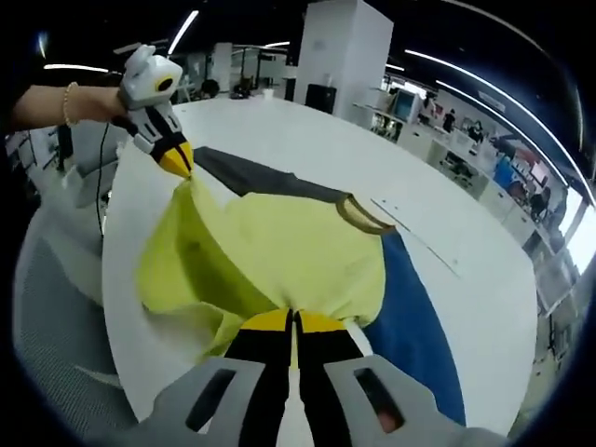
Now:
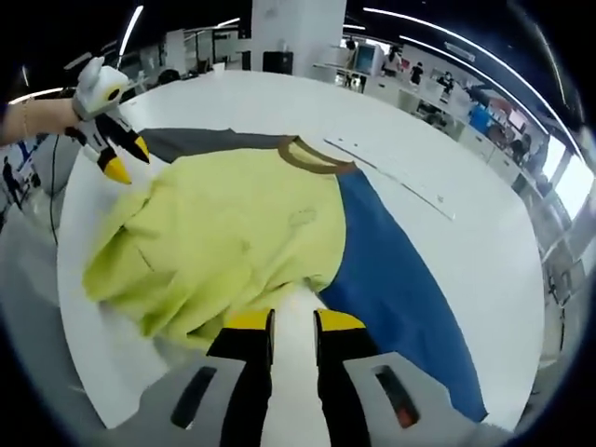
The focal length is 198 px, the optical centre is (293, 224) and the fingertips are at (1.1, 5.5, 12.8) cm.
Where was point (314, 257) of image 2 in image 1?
[361, 304]
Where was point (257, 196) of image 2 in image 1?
[320, 246]
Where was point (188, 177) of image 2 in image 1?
[259, 215]
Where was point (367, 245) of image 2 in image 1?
[398, 298]
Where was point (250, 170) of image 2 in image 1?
[313, 221]
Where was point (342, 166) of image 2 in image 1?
[385, 228]
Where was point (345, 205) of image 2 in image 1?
[386, 264]
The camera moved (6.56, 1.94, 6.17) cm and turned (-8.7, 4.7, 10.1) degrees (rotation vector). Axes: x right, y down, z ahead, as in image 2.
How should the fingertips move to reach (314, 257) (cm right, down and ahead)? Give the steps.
Same point in image 1: (361, 304)
Lens distortion: too large to triangulate
Estimated depth ≈ 19.1 cm
Right of the camera = (x − centre x) × depth / focal length = (314 − 293) × 19.1 / 198 = 2.0 cm
Down from the camera = (y − centre y) × depth / focal length = (257 − 224) × 19.1 / 198 = 3.2 cm
Offset = (right, down, depth) − fingertips = (2.0, 3.2, 19.1) − (1.1, 5.5, 12.8) = (0.9, -2.3, 6.3) cm
Would closing now pinch that exact spot? no
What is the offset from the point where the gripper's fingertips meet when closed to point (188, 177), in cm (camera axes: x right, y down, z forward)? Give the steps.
Same point in image 1: (259, 215)
Lens distortion: too large to triangulate
Estimated depth ≈ 26.7 cm
Right of the camera ≈ -16.2 cm
Down from the camera ≈ -7.2 cm
Offset = (right, down, depth) − fingertips = (-16.2, -7.2, 26.7) − (1.1, 5.5, 12.8) = (-17.3, -12.7, 13.9) cm
Would closing now pinch that exact spot? no
